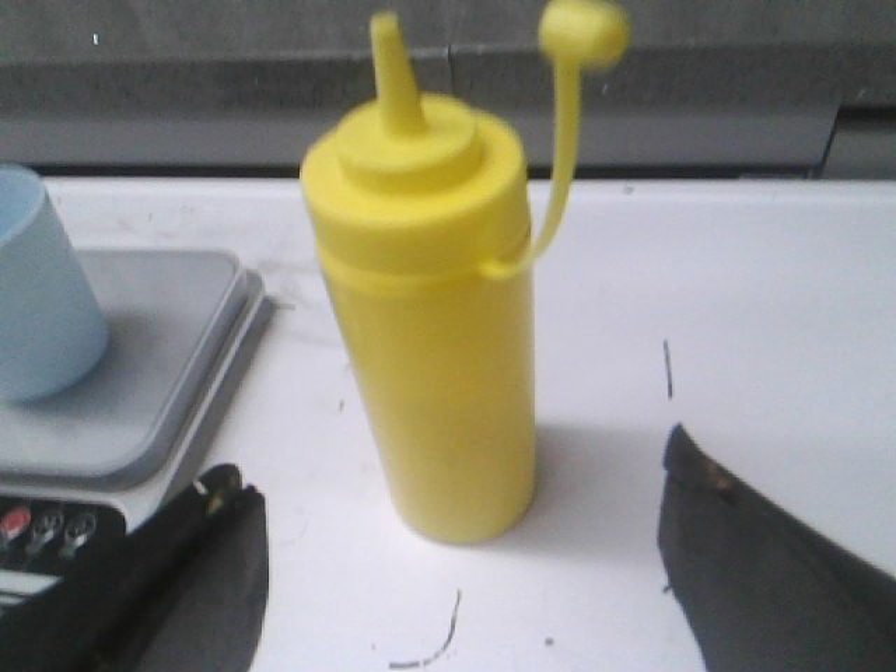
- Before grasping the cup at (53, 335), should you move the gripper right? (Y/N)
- N.
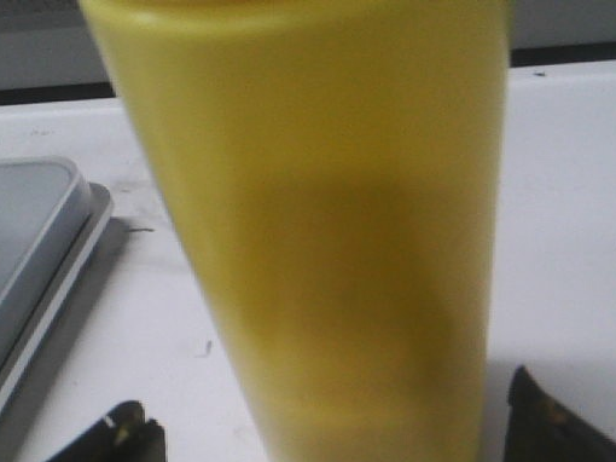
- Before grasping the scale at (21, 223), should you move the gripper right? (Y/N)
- N.
